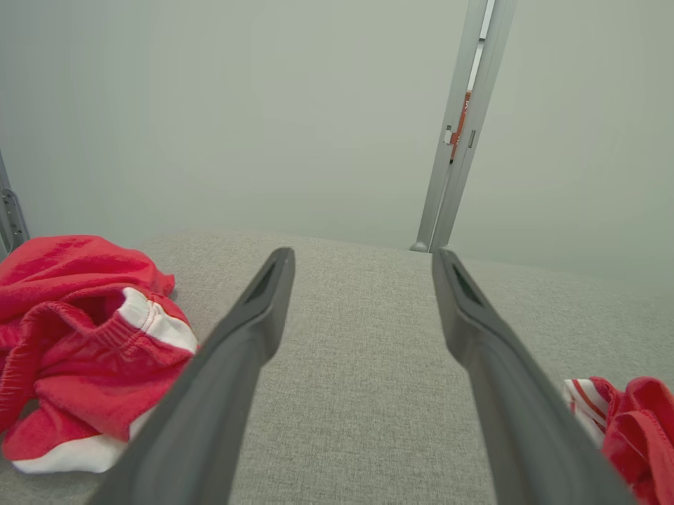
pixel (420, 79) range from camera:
629 mm
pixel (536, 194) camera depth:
701 mm
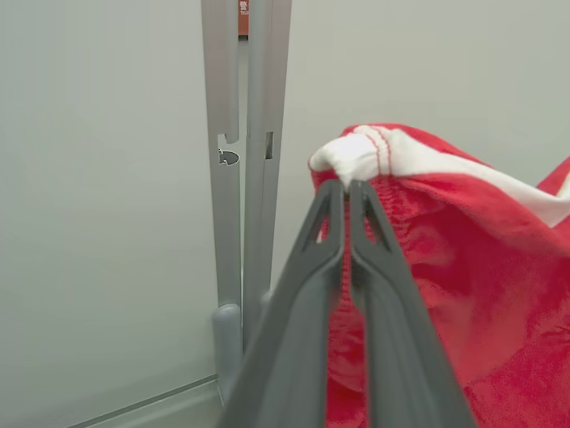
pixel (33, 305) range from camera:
455 mm
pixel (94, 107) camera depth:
349 mm
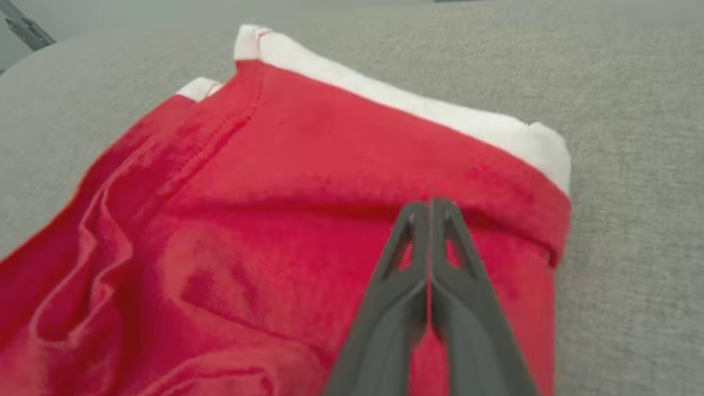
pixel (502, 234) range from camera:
129 mm
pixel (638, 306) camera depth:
132 mm
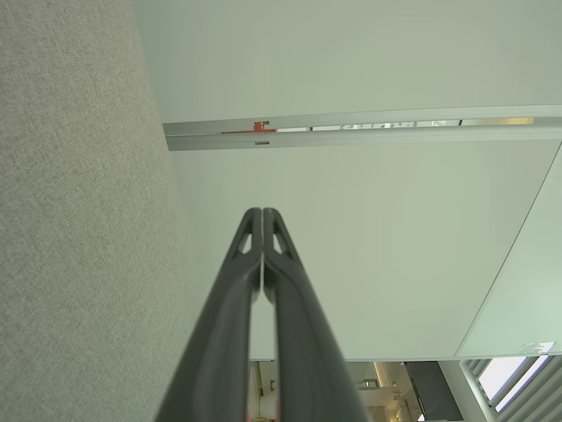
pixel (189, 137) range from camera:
692 mm
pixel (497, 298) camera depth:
1013 mm
